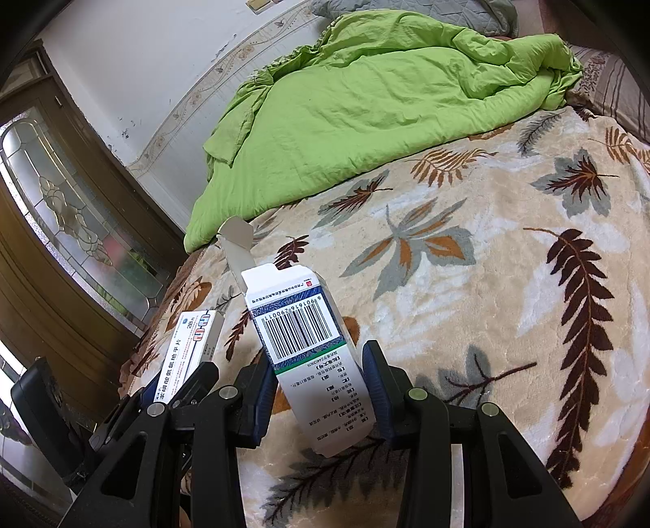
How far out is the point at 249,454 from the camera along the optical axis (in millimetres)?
179

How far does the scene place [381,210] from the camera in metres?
0.332

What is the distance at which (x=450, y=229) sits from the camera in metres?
0.239

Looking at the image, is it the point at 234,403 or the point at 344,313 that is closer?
the point at 234,403

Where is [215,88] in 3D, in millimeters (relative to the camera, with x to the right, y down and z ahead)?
(-422, -771, 714)

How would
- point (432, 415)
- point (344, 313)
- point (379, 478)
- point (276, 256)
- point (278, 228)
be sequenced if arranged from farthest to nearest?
point (278, 228) → point (276, 256) → point (344, 313) → point (379, 478) → point (432, 415)

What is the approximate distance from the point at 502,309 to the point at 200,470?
0.647ft

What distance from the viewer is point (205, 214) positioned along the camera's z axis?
67.0cm

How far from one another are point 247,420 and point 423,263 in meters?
0.215

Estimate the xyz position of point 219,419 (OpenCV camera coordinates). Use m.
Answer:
(-0.031, 0.043, 0.064)

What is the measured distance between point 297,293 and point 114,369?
3.368 feet

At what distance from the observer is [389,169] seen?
0.424 metres

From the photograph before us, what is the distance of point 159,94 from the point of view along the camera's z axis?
2.318 feet

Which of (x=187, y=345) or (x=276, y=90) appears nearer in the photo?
(x=187, y=345)

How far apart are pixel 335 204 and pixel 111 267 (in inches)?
38.45

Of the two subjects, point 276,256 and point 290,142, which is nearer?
point 276,256

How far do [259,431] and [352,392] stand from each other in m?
0.045

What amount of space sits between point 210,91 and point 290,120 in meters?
0.552

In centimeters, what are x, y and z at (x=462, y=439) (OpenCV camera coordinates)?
(4.9, 5.5, 6.3)

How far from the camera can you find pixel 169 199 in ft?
3.560

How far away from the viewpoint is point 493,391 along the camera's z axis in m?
0.116

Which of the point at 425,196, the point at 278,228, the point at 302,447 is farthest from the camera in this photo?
the point at 278,228

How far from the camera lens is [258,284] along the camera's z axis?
107 millimetres
